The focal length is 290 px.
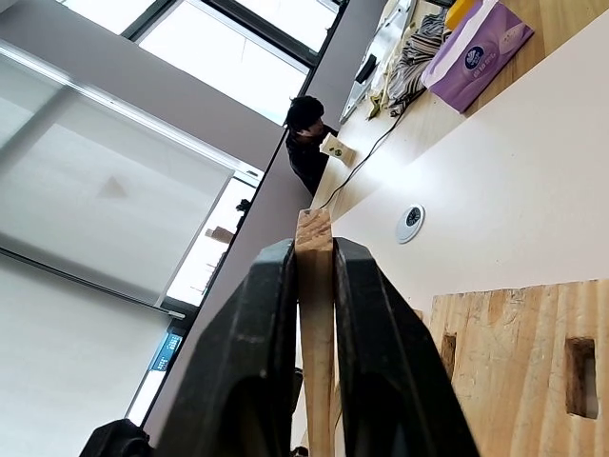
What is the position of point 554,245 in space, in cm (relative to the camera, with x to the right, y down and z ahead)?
(17.4, 0.7, 20.8)

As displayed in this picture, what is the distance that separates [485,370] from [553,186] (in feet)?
0.507

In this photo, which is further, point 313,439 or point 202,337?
point 313,439

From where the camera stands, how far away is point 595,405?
0.431 ft

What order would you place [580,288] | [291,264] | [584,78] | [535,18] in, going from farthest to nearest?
1. [535,18]
2. [584,78]
3. [580,288]
4. [291,264]

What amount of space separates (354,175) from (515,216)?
1.827 ft

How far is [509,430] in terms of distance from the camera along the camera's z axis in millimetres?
158

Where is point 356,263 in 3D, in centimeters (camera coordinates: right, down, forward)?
(1.3, 0.8, 8.1)

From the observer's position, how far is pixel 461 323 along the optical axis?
0.714 feet

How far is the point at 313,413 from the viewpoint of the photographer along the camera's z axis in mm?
112

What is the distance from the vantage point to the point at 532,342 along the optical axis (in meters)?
0.167

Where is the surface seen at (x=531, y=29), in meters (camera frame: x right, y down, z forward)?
(0.274, -0.256, 0.355)

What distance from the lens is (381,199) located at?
51.7 centimetres

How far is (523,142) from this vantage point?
274mm

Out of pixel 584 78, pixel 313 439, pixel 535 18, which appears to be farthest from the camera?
pixel 535 18

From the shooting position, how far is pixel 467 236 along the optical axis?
28.9cm

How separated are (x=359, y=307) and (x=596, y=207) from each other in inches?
8.79

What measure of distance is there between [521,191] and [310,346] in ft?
0.821

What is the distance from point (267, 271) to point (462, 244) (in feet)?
0.879

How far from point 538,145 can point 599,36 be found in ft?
0.347

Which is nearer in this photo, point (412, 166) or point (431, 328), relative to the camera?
point (431, 328)

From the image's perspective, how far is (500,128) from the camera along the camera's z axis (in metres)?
0.312

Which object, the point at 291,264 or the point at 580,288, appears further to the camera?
the point at 580,288
